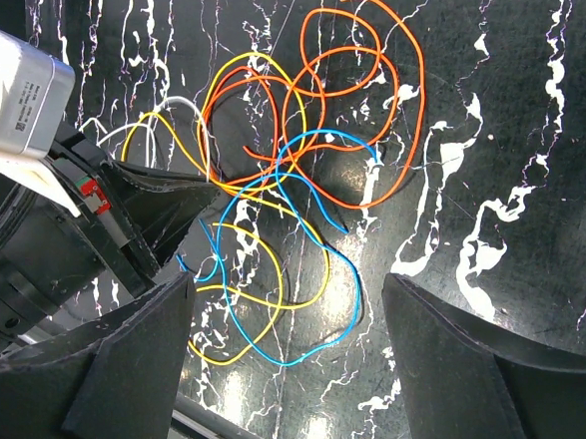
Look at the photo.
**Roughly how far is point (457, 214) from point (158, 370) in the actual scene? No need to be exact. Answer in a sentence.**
The segment joining point (457, 214) and point (158, 370) has a length of 190 mm.

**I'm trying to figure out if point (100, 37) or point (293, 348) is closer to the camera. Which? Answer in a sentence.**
Between point (100, 37) and point (293, 348), the one more in the foreground is point (293, 348).

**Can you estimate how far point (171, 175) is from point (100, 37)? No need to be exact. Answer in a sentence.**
Measured in 3D, the distance from point (100, 37) to point (171, 175) is 196 mm.

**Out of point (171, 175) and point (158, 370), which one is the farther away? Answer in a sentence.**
Of point (171, 175) and point (158, 370), the more remote from the camera is point (171, 175).

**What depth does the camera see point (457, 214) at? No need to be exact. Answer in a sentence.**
The distance from the camera to point (457, 214) is 232 mm.

